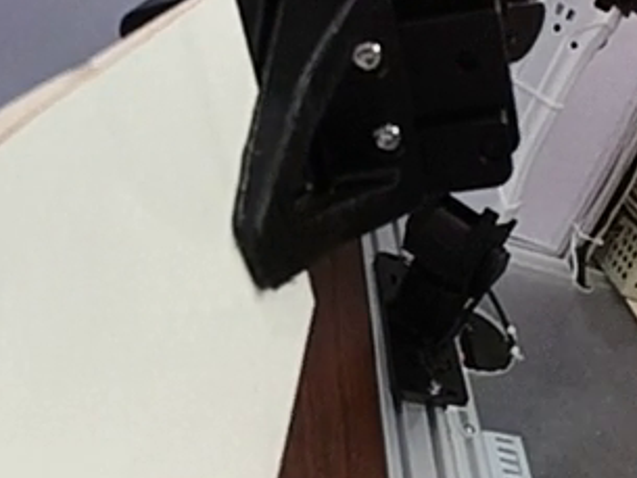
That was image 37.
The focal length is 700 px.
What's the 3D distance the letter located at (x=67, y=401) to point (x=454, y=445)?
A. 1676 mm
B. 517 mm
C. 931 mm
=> B
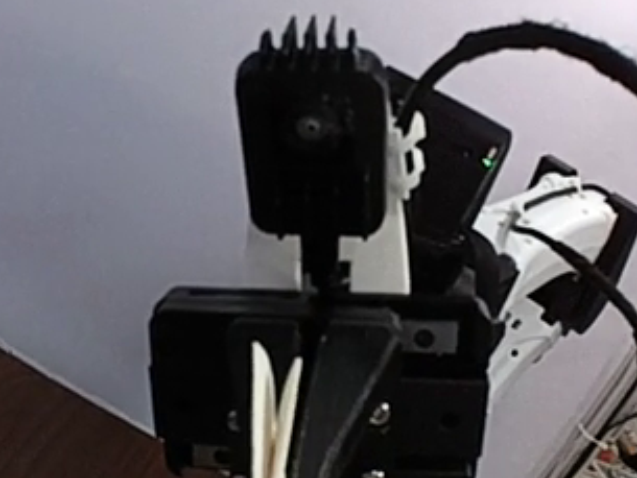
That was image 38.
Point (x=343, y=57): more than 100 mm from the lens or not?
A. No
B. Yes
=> B
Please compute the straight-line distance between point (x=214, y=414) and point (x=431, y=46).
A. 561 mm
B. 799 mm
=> A
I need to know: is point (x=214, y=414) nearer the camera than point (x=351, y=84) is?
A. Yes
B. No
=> B
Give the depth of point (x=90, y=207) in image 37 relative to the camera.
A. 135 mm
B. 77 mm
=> B
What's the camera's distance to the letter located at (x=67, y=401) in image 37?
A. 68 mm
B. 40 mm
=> A
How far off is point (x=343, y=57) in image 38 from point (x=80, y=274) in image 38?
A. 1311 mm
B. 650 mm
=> B
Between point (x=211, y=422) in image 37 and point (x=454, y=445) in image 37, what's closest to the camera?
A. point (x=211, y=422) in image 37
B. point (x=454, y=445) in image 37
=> A
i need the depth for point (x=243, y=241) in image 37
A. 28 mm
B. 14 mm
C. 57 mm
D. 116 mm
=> D
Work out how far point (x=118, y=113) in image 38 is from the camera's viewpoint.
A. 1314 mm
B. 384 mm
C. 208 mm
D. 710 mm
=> D
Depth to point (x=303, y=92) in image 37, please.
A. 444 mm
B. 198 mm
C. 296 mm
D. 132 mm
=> D
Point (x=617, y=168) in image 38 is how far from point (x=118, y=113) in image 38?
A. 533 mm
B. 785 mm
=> A
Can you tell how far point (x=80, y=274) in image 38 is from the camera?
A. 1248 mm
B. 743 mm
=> B
